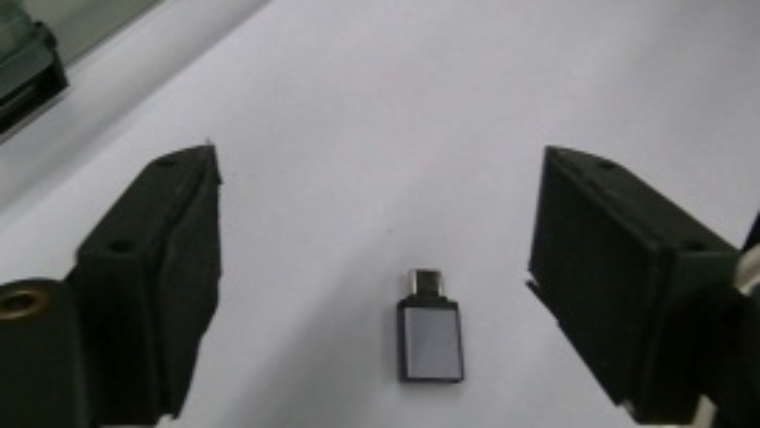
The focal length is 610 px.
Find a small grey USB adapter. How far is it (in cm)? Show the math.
Location: (434, 334)
Edge pixels: (430, 269), (430, 381)
Size in pixels = 381 - 269 = 112 px
Real size ≈ 2.6 cm
Depth = focal length · real size / size in pixels = 610 · 2.6 / 112 = 14.2 cm
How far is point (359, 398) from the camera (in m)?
0.14
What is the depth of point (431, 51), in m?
0.18
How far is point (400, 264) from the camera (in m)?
0.15
